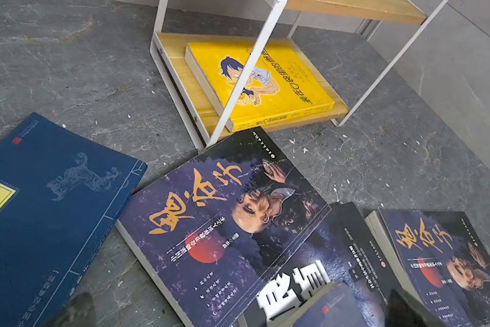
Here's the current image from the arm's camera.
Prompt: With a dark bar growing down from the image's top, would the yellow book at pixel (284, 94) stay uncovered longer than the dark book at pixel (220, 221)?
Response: no

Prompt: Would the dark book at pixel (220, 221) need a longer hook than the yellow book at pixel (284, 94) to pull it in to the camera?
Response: no

